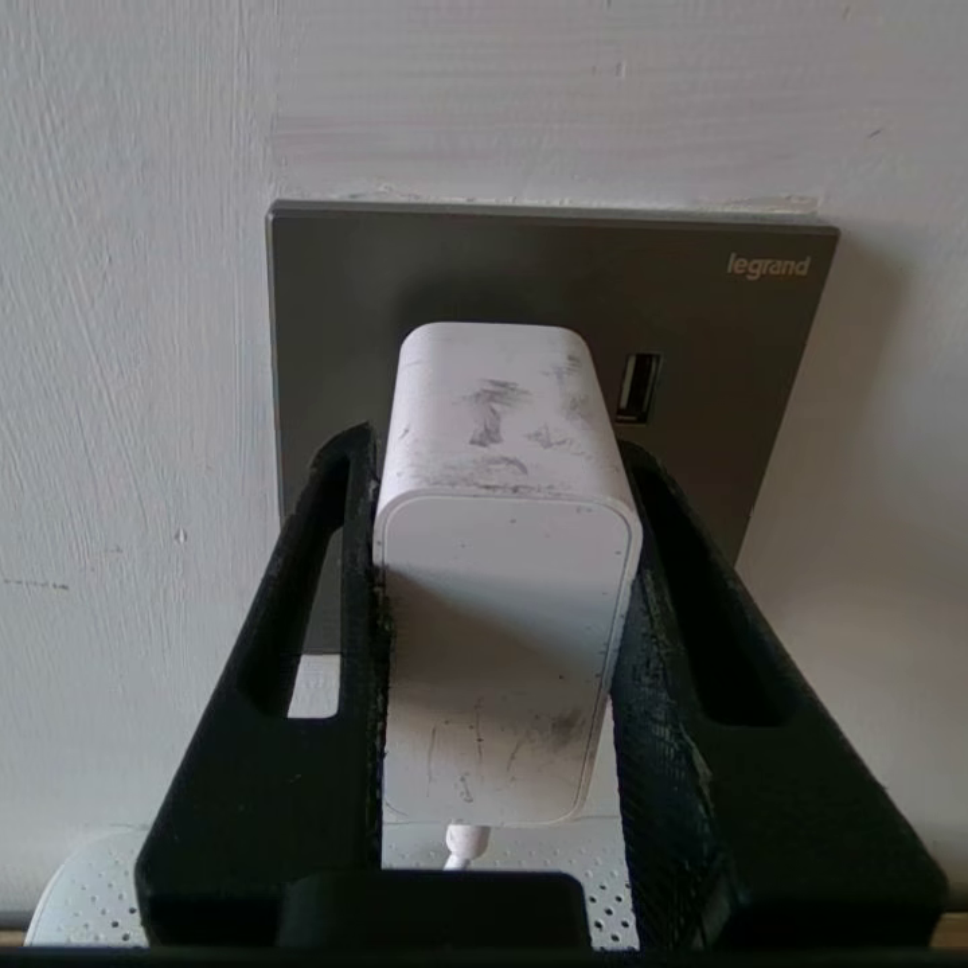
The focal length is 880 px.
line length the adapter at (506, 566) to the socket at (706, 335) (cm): 6.6
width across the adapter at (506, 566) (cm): 2.9
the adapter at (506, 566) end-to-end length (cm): 7.2
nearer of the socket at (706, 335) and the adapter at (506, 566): adapter
